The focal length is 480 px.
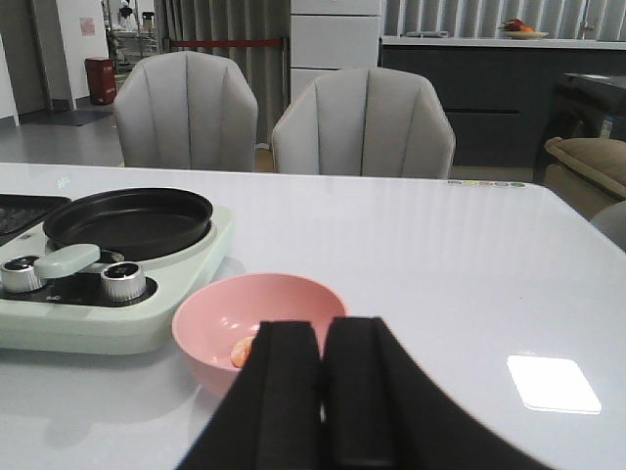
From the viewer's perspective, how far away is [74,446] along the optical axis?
1.078 ft

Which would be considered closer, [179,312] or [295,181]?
[179,312]

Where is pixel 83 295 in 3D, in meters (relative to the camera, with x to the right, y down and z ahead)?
(-0.182, 0.057, 0.388)

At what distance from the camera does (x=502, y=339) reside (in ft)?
1.465

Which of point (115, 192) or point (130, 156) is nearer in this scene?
point (115, 192)

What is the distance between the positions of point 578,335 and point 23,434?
1.534ft

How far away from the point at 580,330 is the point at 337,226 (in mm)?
328

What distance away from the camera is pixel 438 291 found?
524 mm

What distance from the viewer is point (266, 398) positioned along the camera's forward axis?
82 millimetres

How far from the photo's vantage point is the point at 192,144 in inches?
70.90

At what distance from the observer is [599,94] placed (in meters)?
1.772

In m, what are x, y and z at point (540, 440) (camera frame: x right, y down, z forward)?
(0.160, 0.151, 0.339)

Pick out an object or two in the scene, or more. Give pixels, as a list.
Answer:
- pink bowl (256, 324)

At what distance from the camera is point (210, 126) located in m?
1.767

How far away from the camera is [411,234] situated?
666 millimetres

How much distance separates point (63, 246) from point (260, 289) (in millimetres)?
189

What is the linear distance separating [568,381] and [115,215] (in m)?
0.482

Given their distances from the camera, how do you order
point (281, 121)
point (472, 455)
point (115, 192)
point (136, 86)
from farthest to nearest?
point (136, 86)
point (281, 121)
point (115, 192)
point (472, 455)
